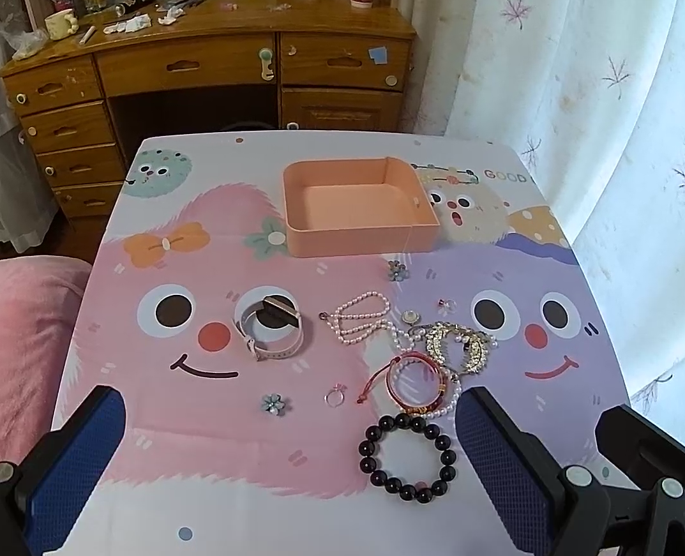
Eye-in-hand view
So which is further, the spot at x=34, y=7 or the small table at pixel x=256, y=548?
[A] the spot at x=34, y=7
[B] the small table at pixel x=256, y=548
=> [A]
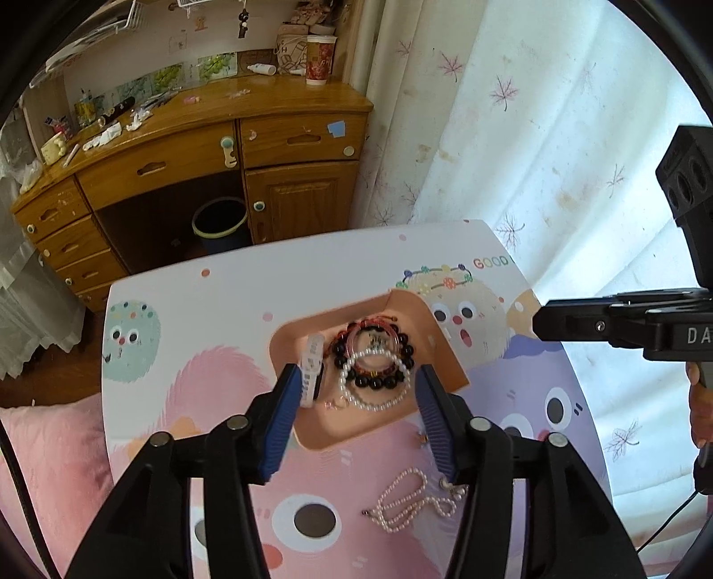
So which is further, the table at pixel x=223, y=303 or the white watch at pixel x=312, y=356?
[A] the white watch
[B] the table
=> [B]
